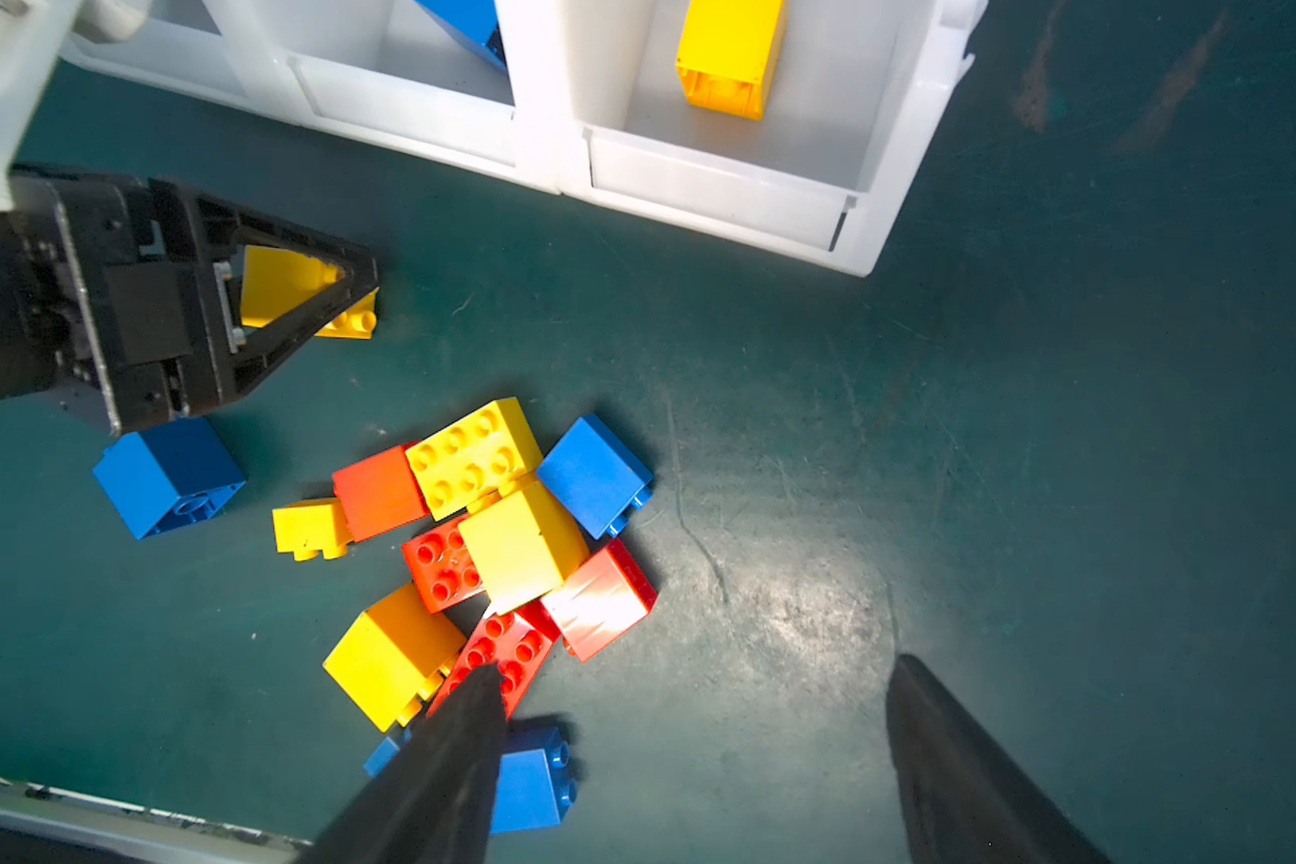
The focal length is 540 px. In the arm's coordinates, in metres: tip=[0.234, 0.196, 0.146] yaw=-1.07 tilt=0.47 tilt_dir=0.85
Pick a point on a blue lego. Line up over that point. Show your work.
Blue lego: at (167, 472)
Going straight down, the gripper lands at: (734, 525)
Gap right in the image: about -0.252 m
Gap up in the image: about 0.017 m
Image right, in the arm's axes = (cos(yaw), sin(yaw)) = (cos(-1.07), sin(-1.07)) = (0.480, -0.877)
Image up, in the arm's axes = (-sin(yaw), cos(yaw)) = (0.877, 0.480)
Move = gap right * image right + gap up * image up = -0.252 * (0.480, -0.877) + 0.017 * (0.877, 0.480) = (-0.106, 0.229) m
Goal = tip + move = (0.234, 0.196) + (-0.106, 0.229) = (0.128, 0.425) m
Distance to move = sqrt((-0.106)^2 + 0.229^2) = 0.252 m
Lined up before the move (within 0.02 m)? 0.252 >= 0.02, so no
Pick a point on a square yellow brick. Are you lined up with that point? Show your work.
Square yellow brick: at (390, 662)
Going straight down, the gripper lands at: (734, 525)
Gap right in the image: about -0.142 m
Gap up in the image: about -0.055 m
Image right, in the arm's axes = (cos(yaw), sin(yaw)) = (cos(-1.07), sin(-1.07)) = (0.480, -0.877)
Image up, in the arm's axes = (-sin(yaw), cos(yaw)) = (0.877, 0.480)
Move = gap right * image right + gap up * image up = -0.142 * (0.480, -0.877) + (-0.055) * (0.877, 0.480) = (-0.116, 0.098) m
Goal = tip + move = (0.234, 0.196) + (-0.116, 0.098) = (0.118, 0.294) m
Distance to move = sqrt((-0.116)^2 + 0.098^2) = 0.152 m
Lined up (within 0.02 m)? 0.152 >= 0.02, so no
